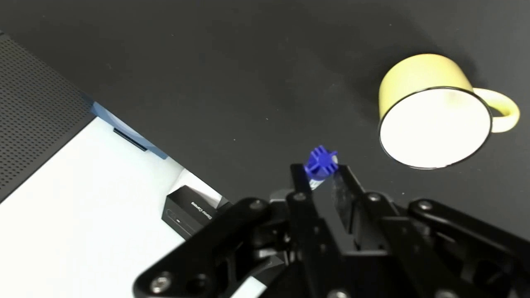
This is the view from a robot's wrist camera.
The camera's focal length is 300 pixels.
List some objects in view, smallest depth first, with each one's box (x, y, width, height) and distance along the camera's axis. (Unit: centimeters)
yellow enamel mug: [379, 54, 141, 114], 30.4 cm
black perforated panel: [0, 32, 94, 170], 80.4 cm
black camera box: [161, 185, 124, 100], 83.8 cm

